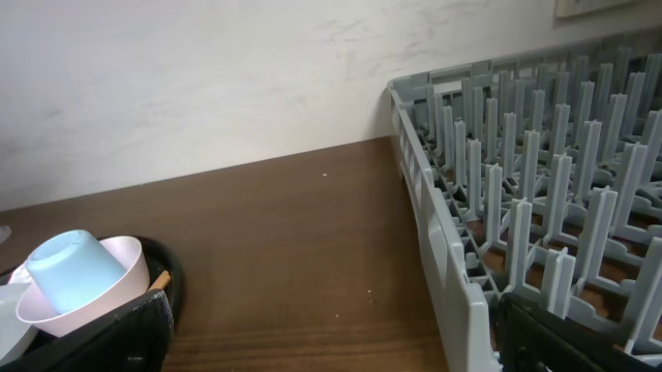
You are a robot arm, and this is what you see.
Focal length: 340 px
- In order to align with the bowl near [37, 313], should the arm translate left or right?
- Left for the bowl near [37, 313].
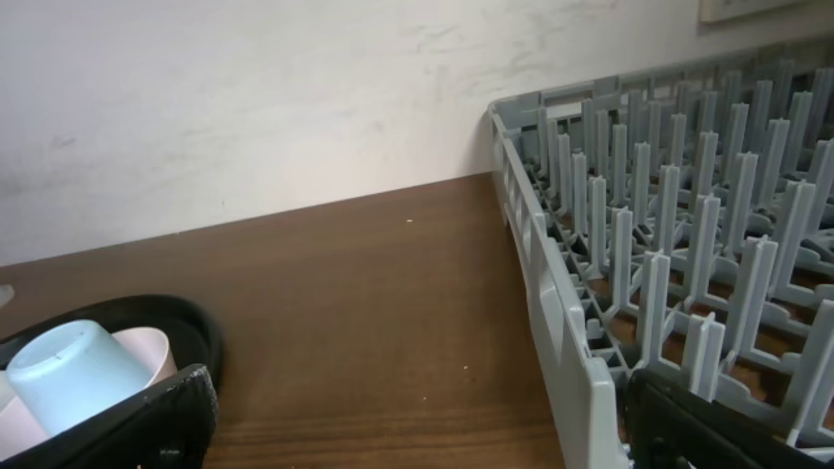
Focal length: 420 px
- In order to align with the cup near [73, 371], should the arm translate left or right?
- Left for the cup near [73, 371].
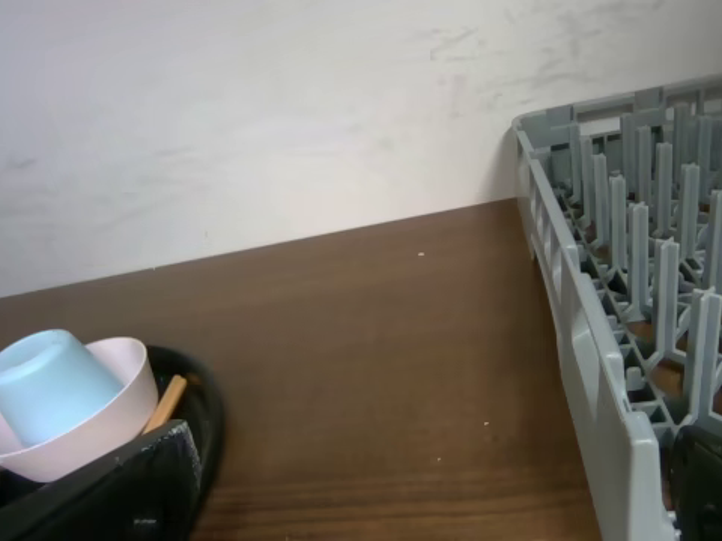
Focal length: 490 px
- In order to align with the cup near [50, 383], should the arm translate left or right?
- Left for the cup near [50, 383].
